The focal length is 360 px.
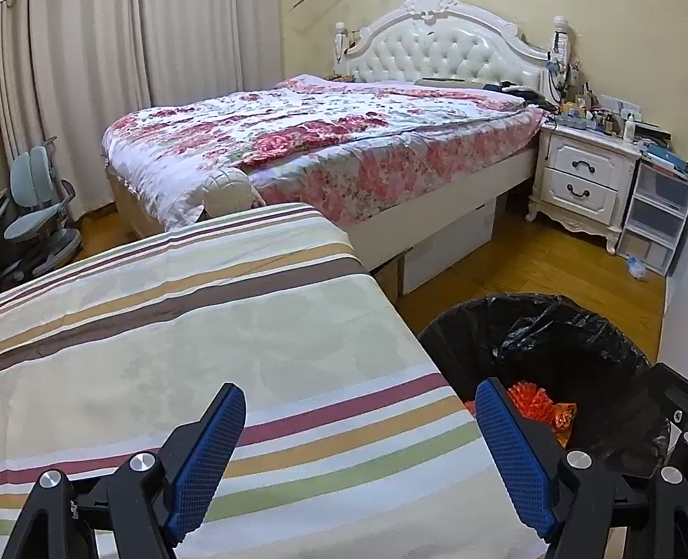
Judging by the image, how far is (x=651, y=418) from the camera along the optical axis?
22.7 centimetres

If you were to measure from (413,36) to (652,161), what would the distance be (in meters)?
1.754

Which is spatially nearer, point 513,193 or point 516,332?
point 516,332

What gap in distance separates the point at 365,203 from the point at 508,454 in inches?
33.09

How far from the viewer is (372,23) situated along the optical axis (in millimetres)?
2264

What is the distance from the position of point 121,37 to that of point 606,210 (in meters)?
3.309

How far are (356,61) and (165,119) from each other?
1.665 metres

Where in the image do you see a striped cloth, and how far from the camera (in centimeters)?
(179, 347), 24.3 centimeters

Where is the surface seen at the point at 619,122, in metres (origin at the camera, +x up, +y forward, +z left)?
(0.885, 1.391, -1.488)

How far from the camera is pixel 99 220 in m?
2.258

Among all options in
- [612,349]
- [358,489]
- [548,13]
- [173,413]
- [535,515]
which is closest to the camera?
[535,515]

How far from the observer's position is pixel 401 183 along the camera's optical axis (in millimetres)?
951

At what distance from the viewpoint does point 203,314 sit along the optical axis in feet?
0.899

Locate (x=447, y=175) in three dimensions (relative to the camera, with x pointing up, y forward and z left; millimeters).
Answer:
(339, 1095, -332)

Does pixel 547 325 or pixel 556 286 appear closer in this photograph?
pixel 547 325

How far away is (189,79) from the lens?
237.9 centimetres

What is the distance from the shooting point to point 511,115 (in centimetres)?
132.4

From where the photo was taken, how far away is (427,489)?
151mm
